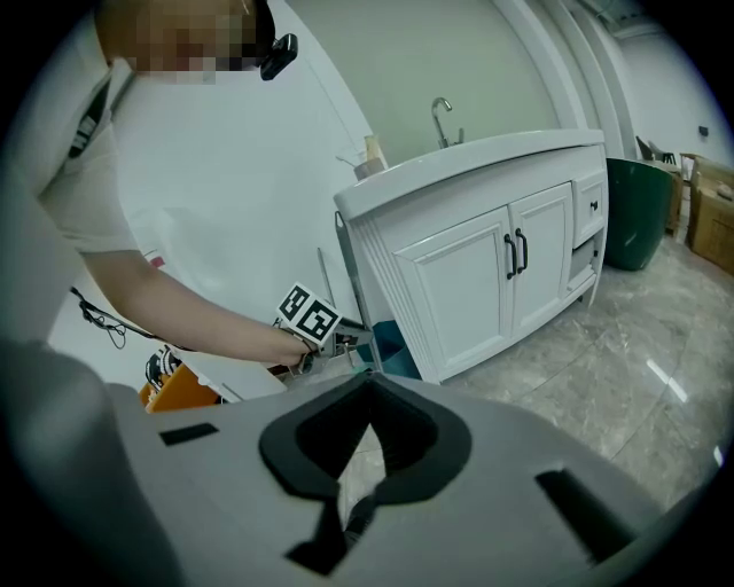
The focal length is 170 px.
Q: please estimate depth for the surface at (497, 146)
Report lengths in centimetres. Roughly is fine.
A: Roughly 23 centimetres
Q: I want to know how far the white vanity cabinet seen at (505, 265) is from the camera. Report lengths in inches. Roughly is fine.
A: Roughly 15 inches
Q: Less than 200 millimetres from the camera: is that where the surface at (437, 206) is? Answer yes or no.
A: No
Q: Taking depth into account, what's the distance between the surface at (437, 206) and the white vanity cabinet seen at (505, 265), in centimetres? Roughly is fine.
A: Roughly 25 centimetres
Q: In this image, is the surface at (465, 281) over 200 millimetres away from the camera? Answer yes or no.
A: Yes
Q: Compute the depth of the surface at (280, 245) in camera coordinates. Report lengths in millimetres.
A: Roughly 812 millimetres
